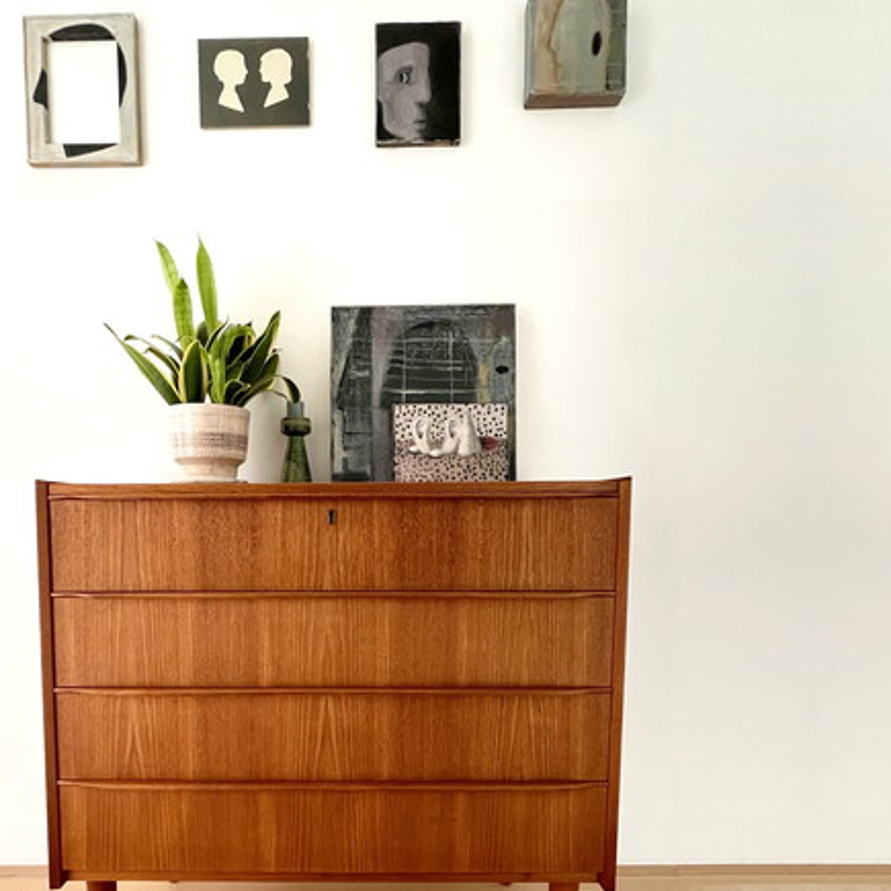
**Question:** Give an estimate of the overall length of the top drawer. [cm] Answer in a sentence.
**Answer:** It's about 73.8 centimeters long.

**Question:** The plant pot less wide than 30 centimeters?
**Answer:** Yes

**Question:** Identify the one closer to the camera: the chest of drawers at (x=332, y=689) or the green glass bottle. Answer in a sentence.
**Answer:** Pretty sure it's the chest of drawers.

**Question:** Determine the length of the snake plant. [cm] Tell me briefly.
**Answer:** About 32.3 centimeters, I think.

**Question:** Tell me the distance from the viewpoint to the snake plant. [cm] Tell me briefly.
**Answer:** Approximately 116.4 centimeters.

